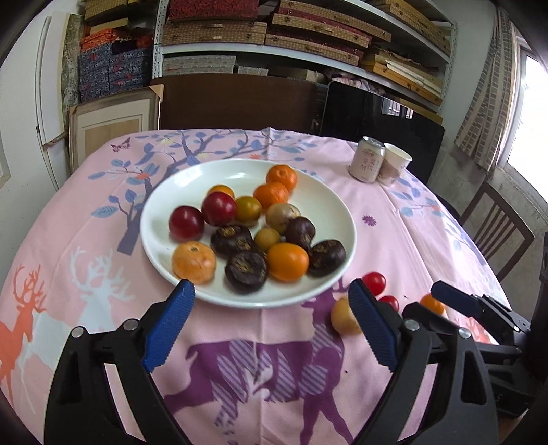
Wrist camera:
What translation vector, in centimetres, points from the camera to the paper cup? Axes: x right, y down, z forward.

(26.9, -14.0, 37.7)

